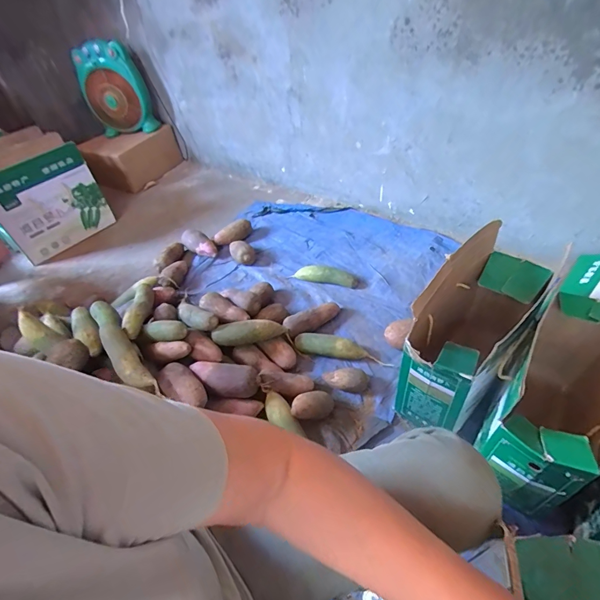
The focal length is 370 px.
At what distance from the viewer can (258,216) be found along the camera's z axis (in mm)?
1447

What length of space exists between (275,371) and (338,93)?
89.0 cm

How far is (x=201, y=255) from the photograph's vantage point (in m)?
1.28

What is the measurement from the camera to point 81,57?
1.37 m

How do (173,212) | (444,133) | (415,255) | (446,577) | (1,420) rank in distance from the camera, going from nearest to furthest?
(1,420)
(446,577)
(444,133)
(415,255)
(173,212)

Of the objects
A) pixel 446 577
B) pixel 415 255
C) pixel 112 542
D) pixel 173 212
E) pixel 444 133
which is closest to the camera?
pixel 112 542

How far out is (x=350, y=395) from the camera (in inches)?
35.44

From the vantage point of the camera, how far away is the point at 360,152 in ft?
4.16

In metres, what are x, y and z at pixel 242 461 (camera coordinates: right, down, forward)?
(-0.039, 0.111, 0.250)

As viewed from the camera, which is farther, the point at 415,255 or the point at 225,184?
the point at 225,184

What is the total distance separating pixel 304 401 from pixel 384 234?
0.72 meters

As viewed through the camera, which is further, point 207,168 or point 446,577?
point 207,168

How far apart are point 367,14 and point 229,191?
0.84 meters

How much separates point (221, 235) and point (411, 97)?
0.75 metres

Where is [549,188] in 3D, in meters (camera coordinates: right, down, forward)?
(0.685, -0.307, 1.004)

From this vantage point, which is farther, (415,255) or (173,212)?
(173,212)

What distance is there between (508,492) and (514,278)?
1.408 ft

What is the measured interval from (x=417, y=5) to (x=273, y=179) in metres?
0.82

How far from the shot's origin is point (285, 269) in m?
1.23

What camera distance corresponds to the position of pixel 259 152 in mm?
1520

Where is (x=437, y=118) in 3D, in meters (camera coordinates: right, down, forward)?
(0.394, -0.520, 1.049)

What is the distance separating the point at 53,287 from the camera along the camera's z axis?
120.3 cm

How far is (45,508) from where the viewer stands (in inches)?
5.63
